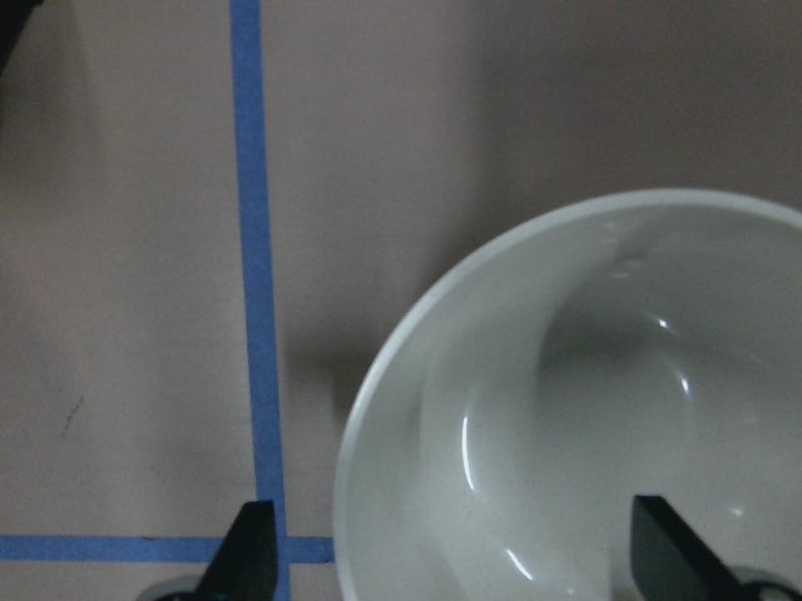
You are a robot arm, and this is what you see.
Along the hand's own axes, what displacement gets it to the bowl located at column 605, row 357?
Right by 2.2 inches; up by 1.4 inches; forward by 1.6 inches.
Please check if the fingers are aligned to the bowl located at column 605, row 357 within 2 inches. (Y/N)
N.
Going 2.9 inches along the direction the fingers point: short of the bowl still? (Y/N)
N.
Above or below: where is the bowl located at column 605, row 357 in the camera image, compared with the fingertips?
Above.
